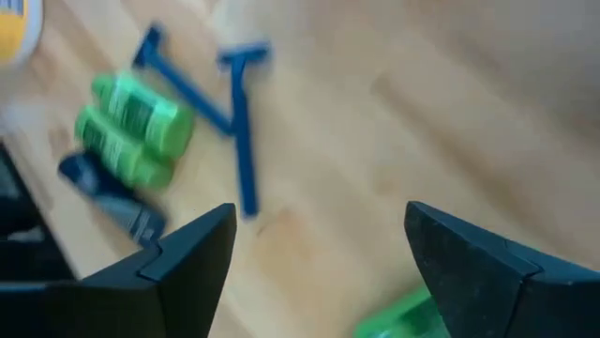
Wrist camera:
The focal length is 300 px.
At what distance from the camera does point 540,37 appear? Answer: 144 mm
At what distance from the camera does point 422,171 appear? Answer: 169 mm
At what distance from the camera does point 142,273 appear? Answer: 60 mm
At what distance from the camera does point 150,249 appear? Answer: 71 mm
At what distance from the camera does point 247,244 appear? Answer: 219 mm
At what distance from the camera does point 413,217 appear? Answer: 101 mm
